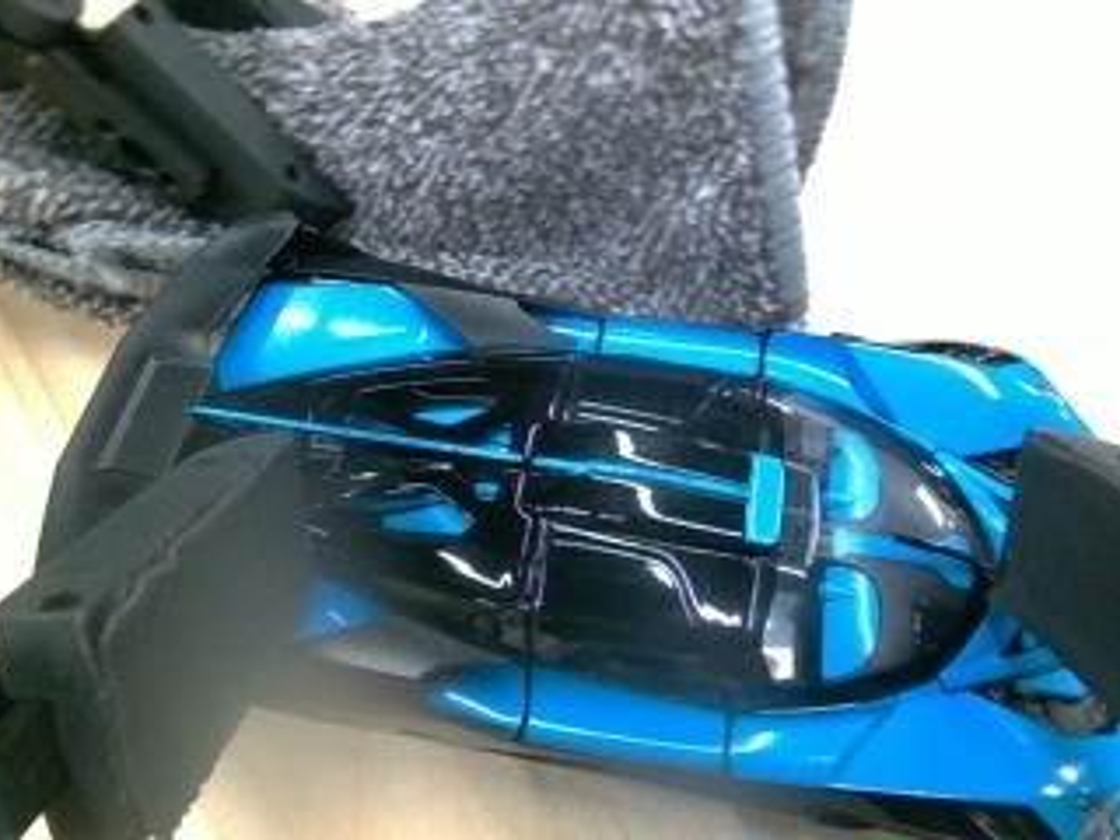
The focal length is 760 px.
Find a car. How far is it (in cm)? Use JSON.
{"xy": [656, 516], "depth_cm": 9.1}
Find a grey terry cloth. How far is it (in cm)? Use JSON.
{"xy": [565, 145], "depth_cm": 10.8}
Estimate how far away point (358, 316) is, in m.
0.111
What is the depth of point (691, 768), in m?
0.089
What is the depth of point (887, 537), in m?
0.099
